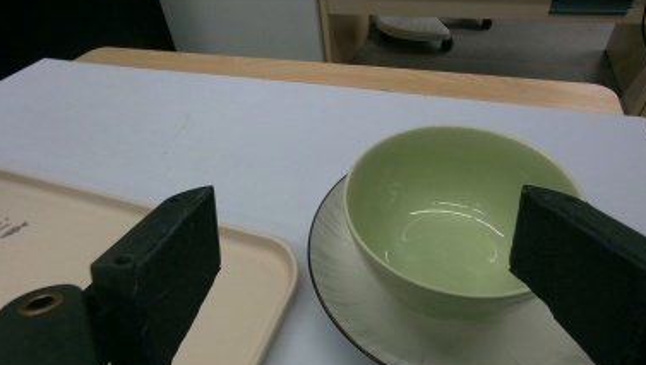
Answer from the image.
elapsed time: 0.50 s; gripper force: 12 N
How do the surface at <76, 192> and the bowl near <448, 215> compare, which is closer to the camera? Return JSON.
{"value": "bowl near <448, 215>"}
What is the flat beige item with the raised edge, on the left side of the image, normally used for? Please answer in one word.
Carrying
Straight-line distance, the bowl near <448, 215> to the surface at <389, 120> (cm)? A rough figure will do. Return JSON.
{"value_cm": 15}
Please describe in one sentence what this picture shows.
A green bowl rests on a pale plate with a dark rim, beside a beige tray, with the dark fingers of a gripper in the foreground.
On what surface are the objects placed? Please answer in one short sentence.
The objects are on a table with a white top.
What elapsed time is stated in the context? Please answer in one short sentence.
The elapsed time is 0.50 s.
